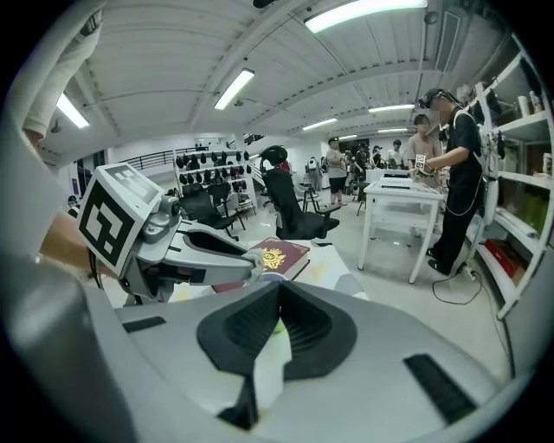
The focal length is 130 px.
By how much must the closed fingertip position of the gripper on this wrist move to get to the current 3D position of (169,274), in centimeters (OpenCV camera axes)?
(-9.9, 0.0, -1.1)

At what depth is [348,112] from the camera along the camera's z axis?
3279 millimetres

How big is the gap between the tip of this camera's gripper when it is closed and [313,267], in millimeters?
239

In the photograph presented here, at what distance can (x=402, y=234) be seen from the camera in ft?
5.16

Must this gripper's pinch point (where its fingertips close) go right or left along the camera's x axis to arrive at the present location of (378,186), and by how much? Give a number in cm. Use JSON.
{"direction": "right", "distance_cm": 86.6}

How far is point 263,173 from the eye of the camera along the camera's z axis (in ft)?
3.45

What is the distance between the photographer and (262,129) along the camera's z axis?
413.1cm

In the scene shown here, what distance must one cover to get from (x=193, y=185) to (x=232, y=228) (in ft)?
3.94

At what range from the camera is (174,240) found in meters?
0.11

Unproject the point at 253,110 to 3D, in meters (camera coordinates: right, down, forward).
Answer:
(-0.774, -3.015, 2.978)

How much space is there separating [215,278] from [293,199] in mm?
879

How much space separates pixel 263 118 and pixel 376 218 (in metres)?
4.07

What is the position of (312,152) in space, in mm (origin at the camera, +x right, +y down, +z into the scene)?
(1217, -2580, 4725)

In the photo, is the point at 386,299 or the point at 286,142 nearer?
the point at 386,299

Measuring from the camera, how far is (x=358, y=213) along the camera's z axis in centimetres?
260.7

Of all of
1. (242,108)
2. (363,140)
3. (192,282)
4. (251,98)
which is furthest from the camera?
(363,140)

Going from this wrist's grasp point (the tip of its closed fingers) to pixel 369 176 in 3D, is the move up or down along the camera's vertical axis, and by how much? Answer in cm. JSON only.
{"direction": "up", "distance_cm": 84.7}

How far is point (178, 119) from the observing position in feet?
7.66

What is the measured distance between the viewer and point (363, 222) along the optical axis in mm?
2177

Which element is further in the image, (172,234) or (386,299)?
(386,299)

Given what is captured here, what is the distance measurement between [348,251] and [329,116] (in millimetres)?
4624

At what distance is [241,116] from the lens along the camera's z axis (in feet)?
10.49

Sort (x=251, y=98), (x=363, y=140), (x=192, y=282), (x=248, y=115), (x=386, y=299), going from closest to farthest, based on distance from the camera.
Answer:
1. (x=192, y=282)
2. (x=386, y=299)
3. (x=251, y=98)
4. (x=248, y=115)
5. (x=363, y=140)

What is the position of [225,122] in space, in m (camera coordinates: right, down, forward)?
(-1.723, -2.985, 3.331)

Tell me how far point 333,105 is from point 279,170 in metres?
3.86

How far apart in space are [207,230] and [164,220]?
56 millimetres

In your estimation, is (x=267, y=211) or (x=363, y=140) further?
(x=363, y=140)
